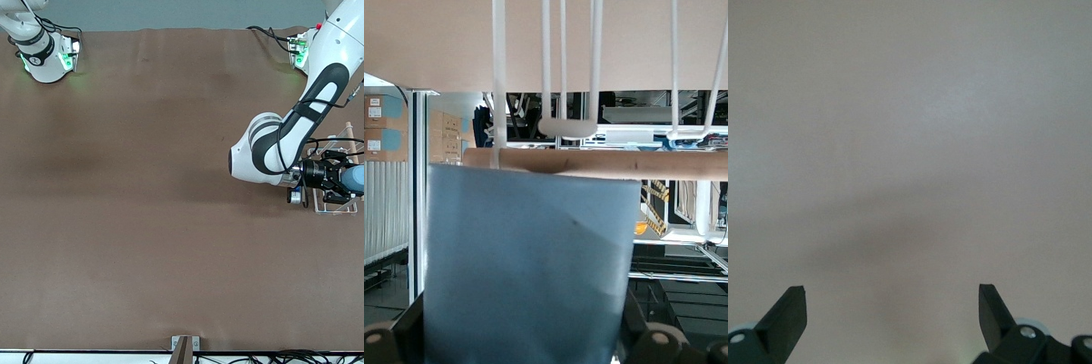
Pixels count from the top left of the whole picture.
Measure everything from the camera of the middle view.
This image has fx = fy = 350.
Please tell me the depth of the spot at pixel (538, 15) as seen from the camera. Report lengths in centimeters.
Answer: ~40.9 centimeters
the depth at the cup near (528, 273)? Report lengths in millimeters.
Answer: ~121 millimeters
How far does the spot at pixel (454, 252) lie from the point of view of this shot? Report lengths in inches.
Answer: ~4.9 inches
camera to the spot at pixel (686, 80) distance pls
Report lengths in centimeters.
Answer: ~69.4 centimeters
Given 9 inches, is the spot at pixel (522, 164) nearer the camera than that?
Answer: Yes
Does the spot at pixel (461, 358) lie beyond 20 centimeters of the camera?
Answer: No
